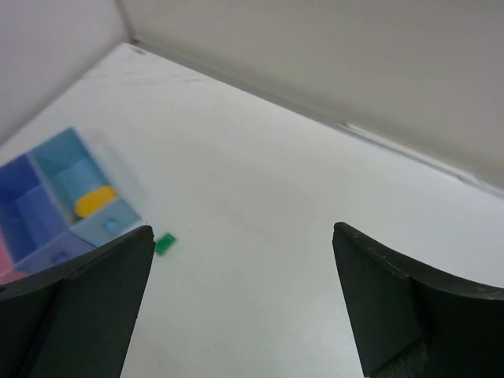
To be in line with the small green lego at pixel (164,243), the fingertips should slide 12 centimetres left.
